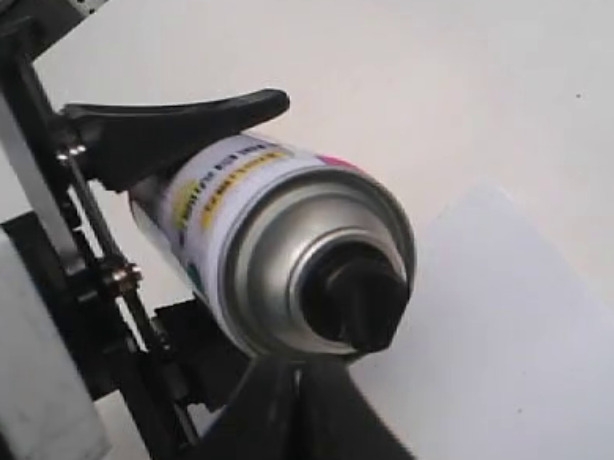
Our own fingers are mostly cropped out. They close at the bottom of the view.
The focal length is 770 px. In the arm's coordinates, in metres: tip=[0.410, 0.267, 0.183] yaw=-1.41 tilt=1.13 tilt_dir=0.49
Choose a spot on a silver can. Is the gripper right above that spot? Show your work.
Silver can: pixel (257, 204)
Going straight down, the gripper lands: below the picture
Gap right in the picture ≈ -0.030 m
Gap up in the picture ≈ 0.086 m
Picture right, in the arm's axes = (cos(yaw), sin(yaw)) = (cos(-1.41), sin(-1.41)) = (0.160, -0.987)
Picture up, in the arm's axes = (-sin(yaw), cos(yaw)) = (0.987, 0.160)
Move = gap right × picture right + gap up × picture up = -0.030 × (0.160, -0.987) + 0.086 × (0.987, 0.160) = (0.080, 0.043) m
Target = tip + move = (0.410, 0.267) + (0.080, 0.043) = (0.490, 0.310) m
Length of the move = √(0.080² + 0.043²) = 0.091 m
Lined up (within 0.02 m)? 0.091 ≥ 0.02, so no
